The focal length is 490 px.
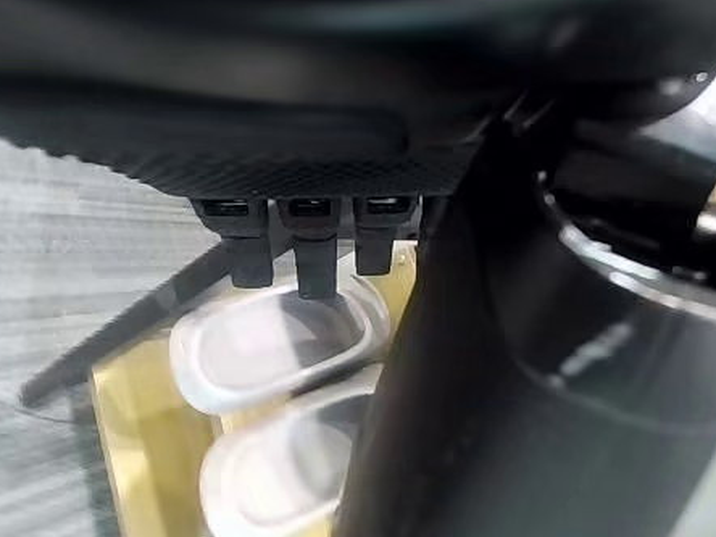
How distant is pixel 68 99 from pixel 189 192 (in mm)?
42

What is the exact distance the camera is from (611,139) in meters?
0.055

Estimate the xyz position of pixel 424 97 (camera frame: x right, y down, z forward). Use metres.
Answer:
(0.008, -0.020, 0.055)

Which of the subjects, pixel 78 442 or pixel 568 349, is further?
pixel 78 442

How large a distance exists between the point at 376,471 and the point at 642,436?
0.120 feet

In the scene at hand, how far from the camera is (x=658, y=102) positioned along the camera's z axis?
53 millimetres

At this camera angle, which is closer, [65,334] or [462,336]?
[462,336]

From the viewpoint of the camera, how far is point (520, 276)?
0.055m

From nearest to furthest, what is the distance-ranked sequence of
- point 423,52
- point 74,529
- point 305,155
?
point 423,52
point 305,155
point 74,529

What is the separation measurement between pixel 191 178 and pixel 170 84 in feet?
0.110

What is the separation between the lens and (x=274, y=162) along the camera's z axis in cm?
8.0

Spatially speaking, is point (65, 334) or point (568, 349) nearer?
point (568, 349)

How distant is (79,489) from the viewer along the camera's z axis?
0.688 metres

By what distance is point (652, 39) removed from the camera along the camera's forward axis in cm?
4.8

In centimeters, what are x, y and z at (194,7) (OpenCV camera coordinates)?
(-1.6, -2.5, 4.6)

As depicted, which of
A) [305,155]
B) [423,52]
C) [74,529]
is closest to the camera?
[423,52]

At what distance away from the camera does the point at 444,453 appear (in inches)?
2.53

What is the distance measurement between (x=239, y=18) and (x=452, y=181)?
5.2 cm

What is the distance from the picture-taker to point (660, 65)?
1.99 inches

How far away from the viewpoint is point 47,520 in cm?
65.6

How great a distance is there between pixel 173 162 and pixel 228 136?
0.016 m

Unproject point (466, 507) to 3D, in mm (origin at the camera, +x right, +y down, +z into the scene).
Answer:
(14, 30, 64)
